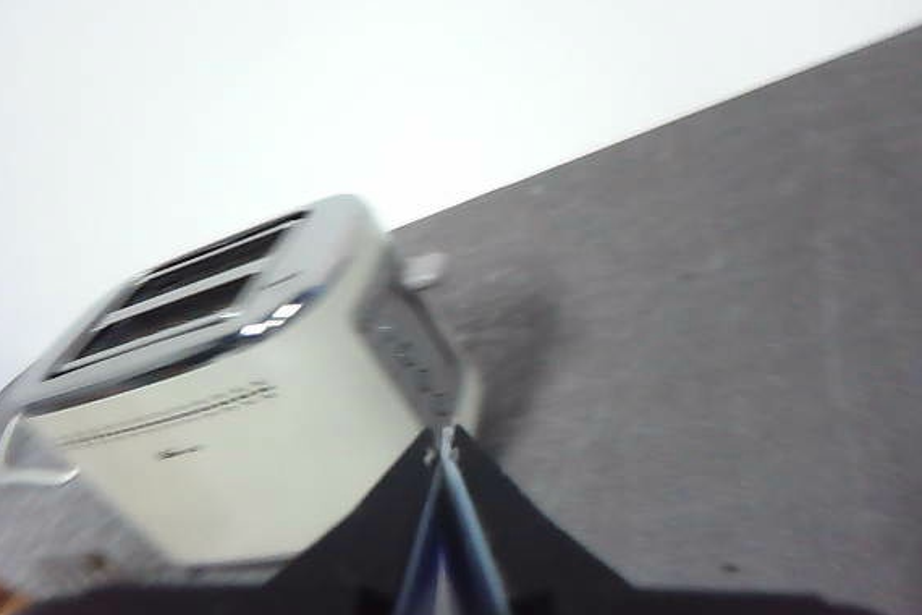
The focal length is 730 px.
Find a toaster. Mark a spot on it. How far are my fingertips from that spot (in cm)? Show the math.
Where the fingertips would meet: pixel (449, 480), depth ~ 12.3 cm
Toaster: pixel (238, 392), depth ~ 38.1 cm
Forward = object depth - fingertip depth = 38.1 - 12.3 = 25.8 cm
Right of the fingertips ~ -10.8 cm
Down from the fingertips ~ 1.6 cm
Distance = sqrt(forward**2 + right**2 + down**2) = sqrt(25.8**2 + (-10.8)**2 + 1.6**2) = 28.0 cm
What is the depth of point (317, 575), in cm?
8.1
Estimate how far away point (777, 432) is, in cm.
38.8
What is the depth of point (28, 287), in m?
1.029
